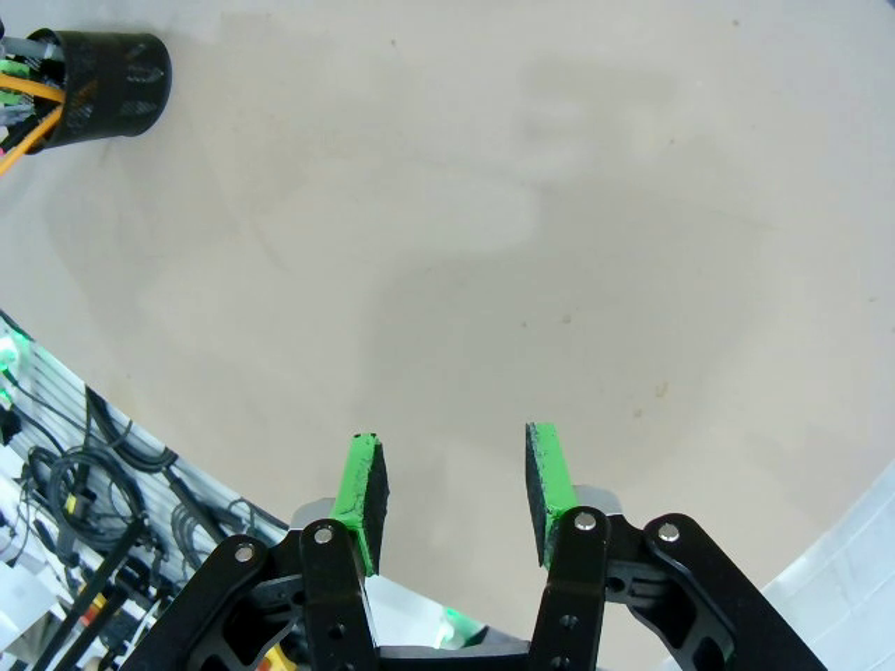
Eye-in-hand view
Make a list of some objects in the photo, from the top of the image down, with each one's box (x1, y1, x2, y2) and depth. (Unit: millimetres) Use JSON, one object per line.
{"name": "black mesh pen holder", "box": [29, 29, 172, 152], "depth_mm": 236}
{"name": "coiled black cable", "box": [27, 446, 59, 503], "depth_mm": 726}
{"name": "coiled black cable", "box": [48, 449, 145, 551], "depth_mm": 696}

